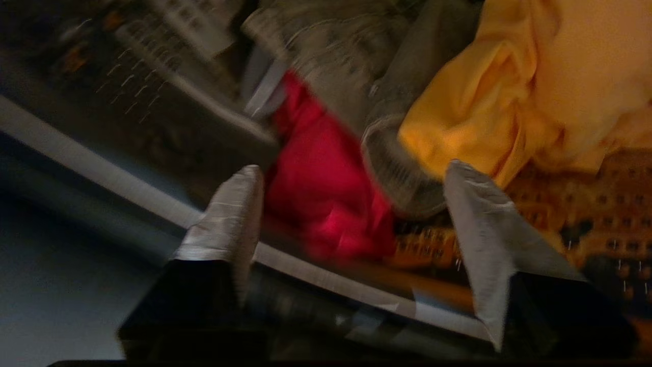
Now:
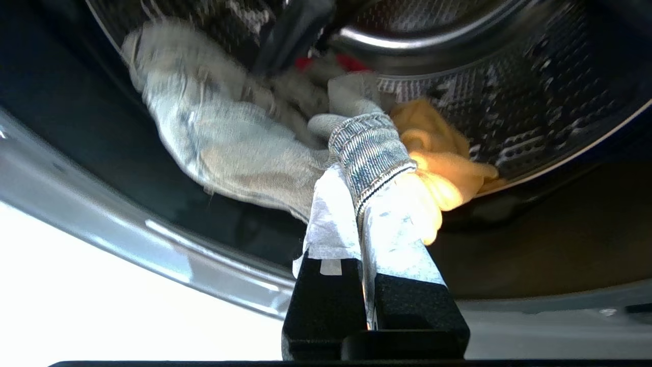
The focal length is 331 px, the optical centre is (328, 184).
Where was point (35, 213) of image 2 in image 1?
out of view
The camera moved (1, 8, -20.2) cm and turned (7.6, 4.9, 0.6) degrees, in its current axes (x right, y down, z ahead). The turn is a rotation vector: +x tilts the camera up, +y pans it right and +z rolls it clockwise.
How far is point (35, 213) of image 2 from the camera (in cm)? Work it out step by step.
Match in image 1: out of view, so can't triangulate
Depth by eye ≈ 28.1 cm
